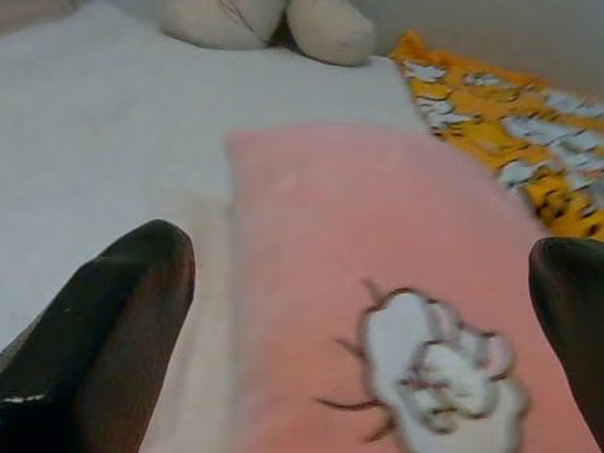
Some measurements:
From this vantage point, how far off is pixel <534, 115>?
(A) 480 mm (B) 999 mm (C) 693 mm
B
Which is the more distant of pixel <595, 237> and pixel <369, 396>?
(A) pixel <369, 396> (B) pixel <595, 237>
B
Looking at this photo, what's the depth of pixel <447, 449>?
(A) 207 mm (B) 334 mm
A
